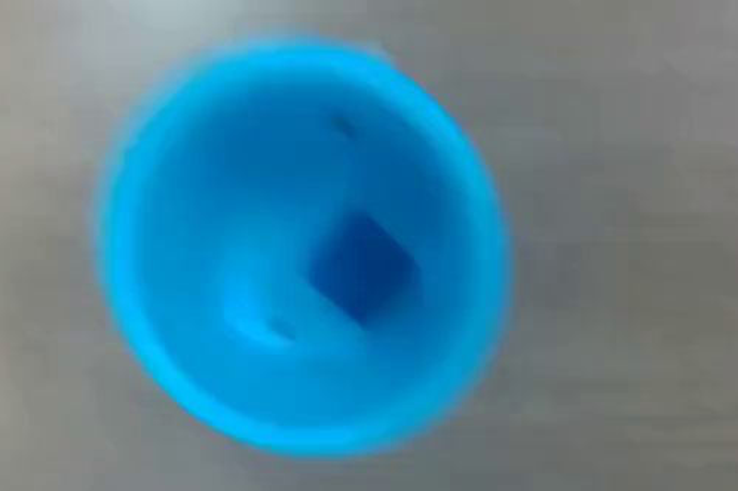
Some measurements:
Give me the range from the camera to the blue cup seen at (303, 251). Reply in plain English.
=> Along the camera's viewing axis, the blue cup seen at (303, 251) is 29.1 cm out.
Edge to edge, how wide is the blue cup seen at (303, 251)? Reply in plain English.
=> In reality, the blue cup seen at (303, 251) is 9.9 cm wide.
